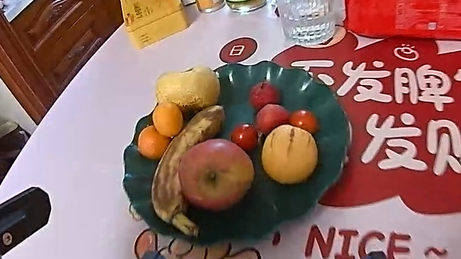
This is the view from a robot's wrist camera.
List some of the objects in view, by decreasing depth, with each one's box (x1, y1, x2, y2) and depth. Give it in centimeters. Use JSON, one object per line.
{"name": "red apple", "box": [249, 81, 281, 111], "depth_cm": 40.1}
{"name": "small orange", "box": [137, 126, 170, 161], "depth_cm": 37.7}
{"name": "small orange", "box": [152, 102, 184, 138], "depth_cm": 36.8}
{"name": "red apple", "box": [256, 104, 290, 134], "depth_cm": 36.8}
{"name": "red tomato", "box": [289, 110, 319, 135], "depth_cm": 36.7}
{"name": "red tomato", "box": [230, 124, 258, 152], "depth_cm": 36.7}
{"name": "green plate", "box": [123, 61, 351, 244], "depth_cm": 33.7}
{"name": "banana", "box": [152, 105, 225, 237], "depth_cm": 32.6}
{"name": "yellow melon", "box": [261, 125, 318, 184], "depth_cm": 31.3}
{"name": "red apple", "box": [178, 139, 254, 211], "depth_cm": 31.0}

